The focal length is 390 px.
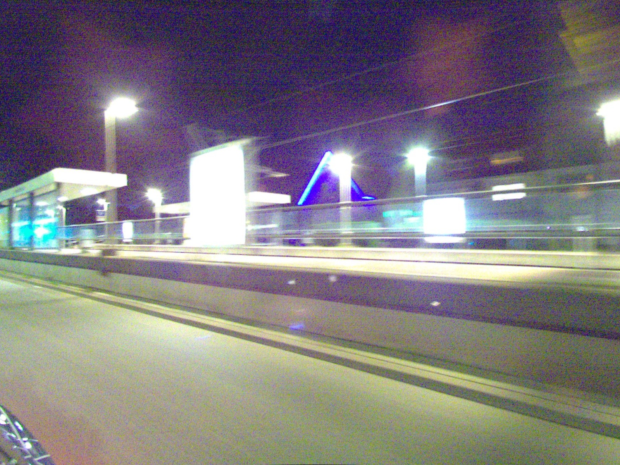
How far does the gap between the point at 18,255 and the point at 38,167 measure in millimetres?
67006

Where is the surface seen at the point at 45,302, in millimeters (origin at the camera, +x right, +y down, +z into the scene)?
(-6457, 1649, 9572)

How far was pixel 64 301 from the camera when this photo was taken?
9.62m

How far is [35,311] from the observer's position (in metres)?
8.25

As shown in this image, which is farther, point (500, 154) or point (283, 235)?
point (500, 154)

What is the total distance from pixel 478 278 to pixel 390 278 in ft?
3.19

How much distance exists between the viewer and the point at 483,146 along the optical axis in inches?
1416

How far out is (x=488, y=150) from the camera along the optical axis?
112 ft

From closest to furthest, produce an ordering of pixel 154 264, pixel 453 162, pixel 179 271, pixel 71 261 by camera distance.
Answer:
pixel 179 271, pixel 154 264, pixel 71 261, pixel 453 162

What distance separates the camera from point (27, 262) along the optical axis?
15.7 meters

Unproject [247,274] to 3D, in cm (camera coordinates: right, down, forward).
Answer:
(-101, 66, 629)

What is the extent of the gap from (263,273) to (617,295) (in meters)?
4.35

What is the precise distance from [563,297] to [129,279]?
9.06 metres

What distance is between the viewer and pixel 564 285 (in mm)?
3365

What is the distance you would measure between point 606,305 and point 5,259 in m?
22.2

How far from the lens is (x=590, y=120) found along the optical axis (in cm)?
359

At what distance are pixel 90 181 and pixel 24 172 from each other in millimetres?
80349

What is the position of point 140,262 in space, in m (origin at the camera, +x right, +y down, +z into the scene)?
(-3.89, 0.66, 8.95)

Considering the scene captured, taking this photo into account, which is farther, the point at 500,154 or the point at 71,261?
the point at 500,154

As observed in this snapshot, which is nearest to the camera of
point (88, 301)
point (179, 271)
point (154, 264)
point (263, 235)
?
point (263, 235)

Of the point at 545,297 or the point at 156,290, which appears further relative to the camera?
the point at 156,290

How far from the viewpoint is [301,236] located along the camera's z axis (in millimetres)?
5820

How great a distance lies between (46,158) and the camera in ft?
236
